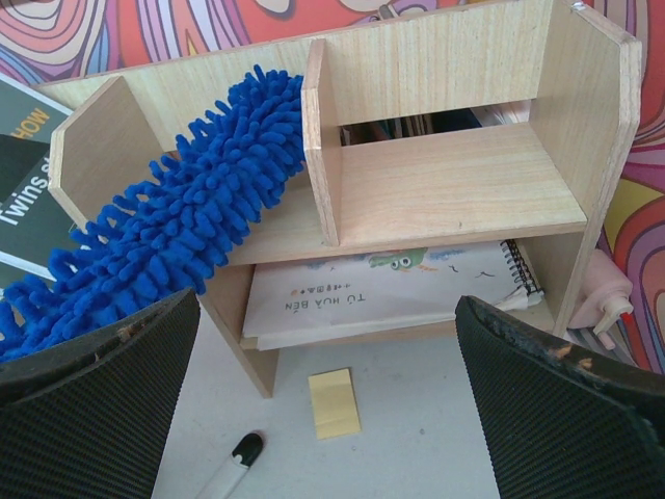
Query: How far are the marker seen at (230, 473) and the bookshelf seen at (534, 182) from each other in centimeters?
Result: I get 42 cm.
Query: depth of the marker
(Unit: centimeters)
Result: The marker sits about 44 cm away.
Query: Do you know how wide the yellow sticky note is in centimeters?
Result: Somewhere near 5 cm.
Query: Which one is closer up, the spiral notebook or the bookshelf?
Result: The bookshelf is closest.
